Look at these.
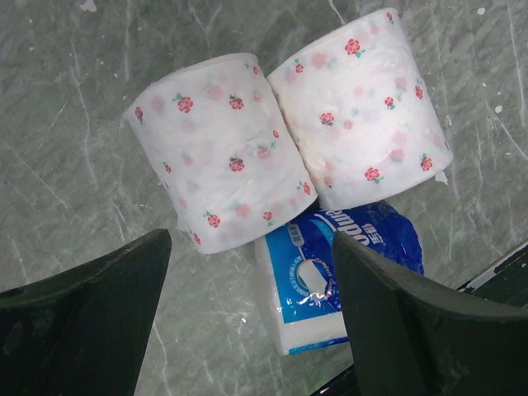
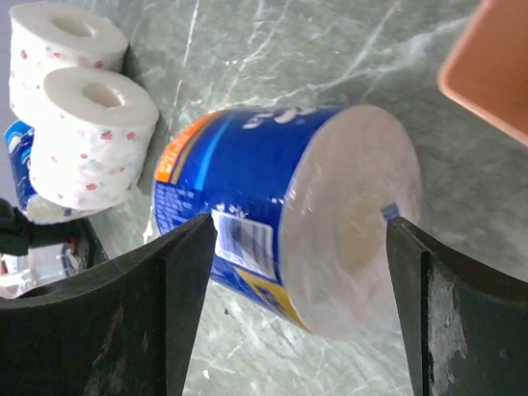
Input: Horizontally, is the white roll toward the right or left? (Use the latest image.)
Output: left
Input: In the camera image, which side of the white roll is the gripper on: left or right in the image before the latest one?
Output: left
